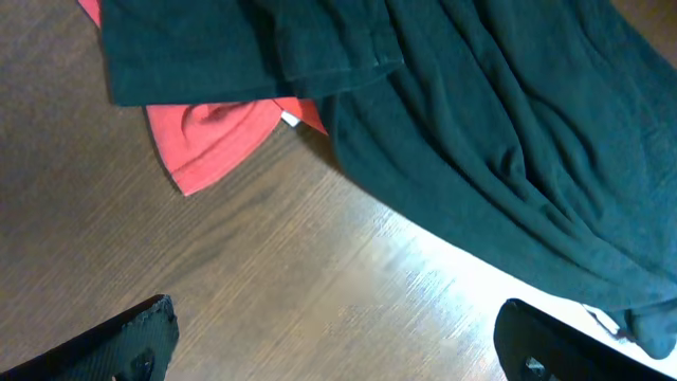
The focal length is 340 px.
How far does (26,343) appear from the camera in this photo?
0.684 feet

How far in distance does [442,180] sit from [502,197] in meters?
0.049

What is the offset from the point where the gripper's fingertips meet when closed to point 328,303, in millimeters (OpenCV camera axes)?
(-5, 48, 153)

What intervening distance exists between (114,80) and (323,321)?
0.206 m

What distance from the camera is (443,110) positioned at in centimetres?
23.0

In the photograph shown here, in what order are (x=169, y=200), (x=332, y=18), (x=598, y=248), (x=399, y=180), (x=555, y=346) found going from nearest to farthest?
(x=555, y=346) < (x=332, y=18) < (x=169, y=200) < (x=399, y=180) < (x=598, y=248)

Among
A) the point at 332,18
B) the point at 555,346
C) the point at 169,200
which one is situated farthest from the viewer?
the point at 169,200

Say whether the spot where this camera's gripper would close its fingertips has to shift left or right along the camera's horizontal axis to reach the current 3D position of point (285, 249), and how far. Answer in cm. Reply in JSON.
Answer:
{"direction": "left", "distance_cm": 3.5}

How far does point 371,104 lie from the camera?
0.229 meters

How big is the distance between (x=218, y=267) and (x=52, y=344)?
0.357 ft

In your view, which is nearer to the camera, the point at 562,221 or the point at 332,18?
the point at 332,18

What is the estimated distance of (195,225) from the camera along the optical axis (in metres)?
0.223

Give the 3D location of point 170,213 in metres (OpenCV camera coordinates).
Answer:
(-0.106, 0.015, 0.219)

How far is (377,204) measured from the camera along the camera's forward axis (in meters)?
0.249

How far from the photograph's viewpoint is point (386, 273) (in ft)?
0.839

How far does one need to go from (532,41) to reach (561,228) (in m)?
0.140

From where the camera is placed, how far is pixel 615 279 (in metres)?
0.277

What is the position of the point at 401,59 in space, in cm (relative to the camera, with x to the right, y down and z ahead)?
(4.1, -8.0, 21.3)

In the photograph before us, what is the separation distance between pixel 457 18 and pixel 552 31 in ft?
0.238

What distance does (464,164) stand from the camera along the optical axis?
244 mm

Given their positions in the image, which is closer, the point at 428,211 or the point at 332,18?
the point at 332,18

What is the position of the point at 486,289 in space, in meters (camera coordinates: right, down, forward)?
(0.122, 0.081, 0.277)

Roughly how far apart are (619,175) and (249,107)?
278mm

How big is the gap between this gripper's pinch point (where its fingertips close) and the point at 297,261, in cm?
14.9

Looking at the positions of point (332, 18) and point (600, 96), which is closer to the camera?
point (332, 18)

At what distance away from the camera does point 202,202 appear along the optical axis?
0.732 feet

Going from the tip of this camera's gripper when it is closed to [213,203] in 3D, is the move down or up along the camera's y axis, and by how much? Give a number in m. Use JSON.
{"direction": "up", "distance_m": 0.025}
